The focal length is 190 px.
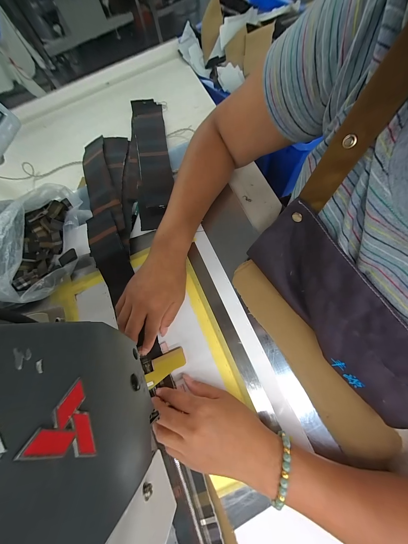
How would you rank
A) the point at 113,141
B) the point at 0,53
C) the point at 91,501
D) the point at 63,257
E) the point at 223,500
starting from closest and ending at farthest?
the point at 91,501
the point at 223,500
the point at 63,257
the point at 113,141
the point at 0,53

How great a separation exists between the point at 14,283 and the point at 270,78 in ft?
1.54

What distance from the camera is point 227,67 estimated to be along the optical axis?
427mm

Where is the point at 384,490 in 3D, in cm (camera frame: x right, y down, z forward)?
(18.4, 22.3, 19.8)

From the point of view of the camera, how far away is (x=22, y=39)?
140.9 centimetres

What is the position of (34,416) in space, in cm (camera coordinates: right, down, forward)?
(-7.4, 6.4, 8.6)

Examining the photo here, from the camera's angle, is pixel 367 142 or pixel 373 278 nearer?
pixel 367 142

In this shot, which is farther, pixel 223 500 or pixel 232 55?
pixel 232 55

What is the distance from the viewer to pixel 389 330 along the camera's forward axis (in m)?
0.18

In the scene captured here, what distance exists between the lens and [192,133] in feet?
1.36

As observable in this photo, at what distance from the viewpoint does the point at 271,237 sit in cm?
25.4

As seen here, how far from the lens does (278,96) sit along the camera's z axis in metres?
0.22

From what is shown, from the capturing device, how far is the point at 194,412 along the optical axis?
0.728ft

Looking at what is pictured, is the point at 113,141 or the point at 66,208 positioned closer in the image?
the point at 66,208

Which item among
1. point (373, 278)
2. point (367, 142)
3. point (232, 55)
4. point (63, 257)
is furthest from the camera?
point (232, 55)

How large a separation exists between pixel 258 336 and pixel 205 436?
140 millimetres

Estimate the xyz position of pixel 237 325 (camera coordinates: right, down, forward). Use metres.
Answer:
(0.051, 0.083, 0.299)

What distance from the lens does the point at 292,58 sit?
0.19 meters

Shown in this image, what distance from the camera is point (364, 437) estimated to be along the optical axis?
0.794 ft

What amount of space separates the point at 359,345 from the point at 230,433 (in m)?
0.17

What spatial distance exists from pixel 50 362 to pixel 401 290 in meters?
0.28

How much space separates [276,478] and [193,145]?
43.4 cm

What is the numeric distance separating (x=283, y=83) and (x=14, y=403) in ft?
1.07
